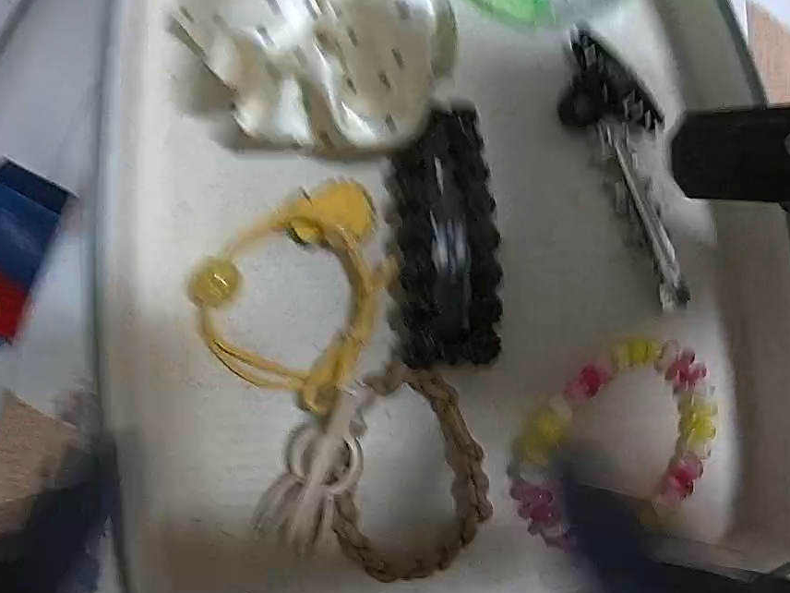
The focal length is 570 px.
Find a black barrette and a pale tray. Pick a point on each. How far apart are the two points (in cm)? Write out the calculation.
Black barrette: pixel (447, 244), depth ≈ 15.6 cm
Pale tray: pixel (114, 207), depth ≈ 14.5 cm
Offset in the image plane ≈ 9.1 cm
Depth offset = 15.6 − 14.5 = 1.1 cm
Total distance = √(offset in the image plane² + depth offset²) = √(9.1² + 1.1²) = 9.2 cm
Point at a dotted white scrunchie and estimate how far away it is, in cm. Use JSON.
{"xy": [327, 59], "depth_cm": 14.2}
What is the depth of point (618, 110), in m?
0.167
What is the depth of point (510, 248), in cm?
16.6
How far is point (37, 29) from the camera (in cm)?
81.7
